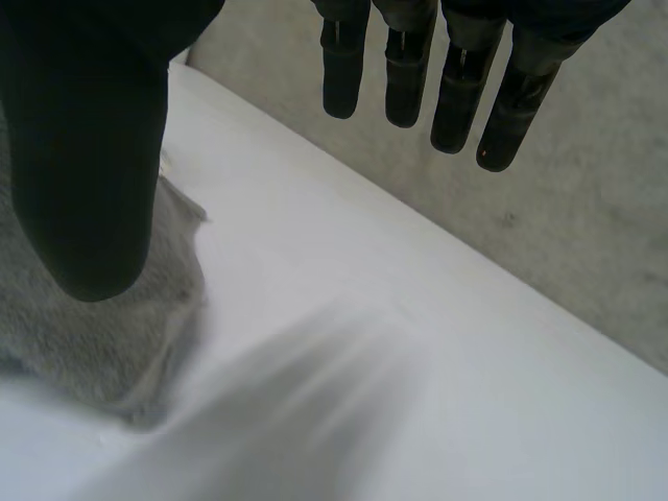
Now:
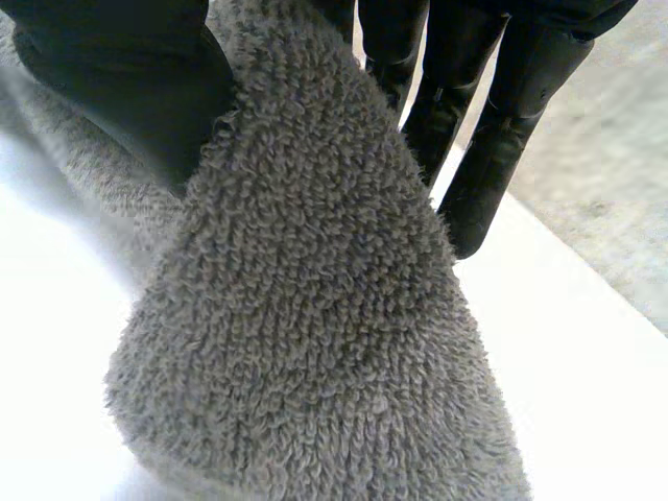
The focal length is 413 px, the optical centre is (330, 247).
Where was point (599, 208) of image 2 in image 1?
[512, 218]
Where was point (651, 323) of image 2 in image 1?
[579, 317]
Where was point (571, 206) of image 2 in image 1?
[487, 220]
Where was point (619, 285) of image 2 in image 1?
[544, 288]
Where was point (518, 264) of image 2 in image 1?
[450, 283]
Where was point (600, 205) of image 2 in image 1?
[512, 215]
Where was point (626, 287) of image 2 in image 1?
[551, 288]
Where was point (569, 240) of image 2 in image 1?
[492, 254]
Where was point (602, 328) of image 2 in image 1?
[539, 330]
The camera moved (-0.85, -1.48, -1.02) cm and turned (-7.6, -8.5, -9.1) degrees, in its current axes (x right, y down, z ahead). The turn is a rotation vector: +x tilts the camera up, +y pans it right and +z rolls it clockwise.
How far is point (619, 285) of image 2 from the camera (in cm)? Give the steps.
In image 1: (544, 288)
Lens distortion: small
With the camera's turn undone = (544, 288) rotated by (7.6, 8.5, 9.1) degrees = (620, 276)
Disparity in y = 276 - 285 = -9 px, too small to triangulate
Depth by eye: about 61.3 cm
